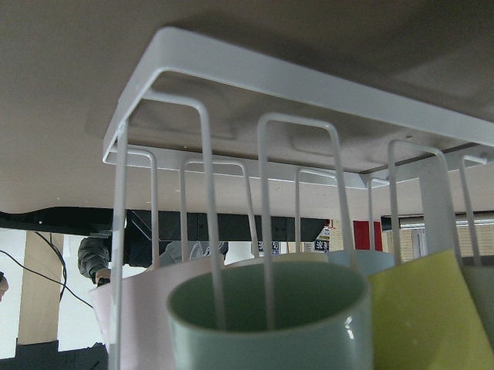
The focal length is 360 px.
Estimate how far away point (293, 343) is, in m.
0.100
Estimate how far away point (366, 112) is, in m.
0.150
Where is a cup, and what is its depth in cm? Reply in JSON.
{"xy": [323, 331], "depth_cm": 10.2}
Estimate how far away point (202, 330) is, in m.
0.110
